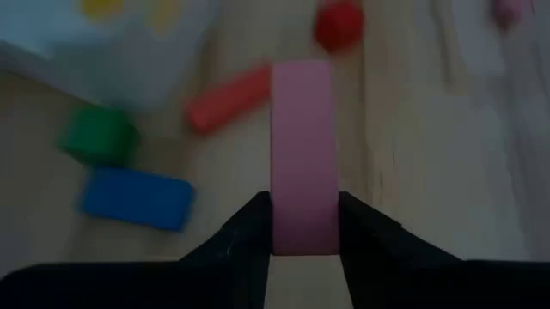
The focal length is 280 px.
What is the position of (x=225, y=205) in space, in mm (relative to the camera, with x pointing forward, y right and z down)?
(184, -34, 33)

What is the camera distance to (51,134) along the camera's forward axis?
19.3cm

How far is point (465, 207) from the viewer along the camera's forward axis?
198 millimetres

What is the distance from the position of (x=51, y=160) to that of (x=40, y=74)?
0.186 feet

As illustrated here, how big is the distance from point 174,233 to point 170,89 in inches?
4.30

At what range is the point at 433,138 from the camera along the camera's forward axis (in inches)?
8.60

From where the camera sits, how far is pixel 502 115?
234 mm

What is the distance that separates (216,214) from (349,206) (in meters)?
0.112

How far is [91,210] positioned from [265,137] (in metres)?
0.119

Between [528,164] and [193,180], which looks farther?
[528,164]

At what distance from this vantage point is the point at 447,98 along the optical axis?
235 mm

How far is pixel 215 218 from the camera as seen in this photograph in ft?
0.590

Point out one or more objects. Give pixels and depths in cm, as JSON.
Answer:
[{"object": "red bar", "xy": [228, 99], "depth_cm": 20.0}, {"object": "pink bar", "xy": [301, 146], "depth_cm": 10.1}]

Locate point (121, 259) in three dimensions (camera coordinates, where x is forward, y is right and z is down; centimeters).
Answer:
(16.6, -9.3, 6.2)

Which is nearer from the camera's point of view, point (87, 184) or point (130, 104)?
point (87, 184)

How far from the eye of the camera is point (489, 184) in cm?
20.7

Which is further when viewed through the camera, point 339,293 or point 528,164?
point 528,164

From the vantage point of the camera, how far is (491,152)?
0.716ft
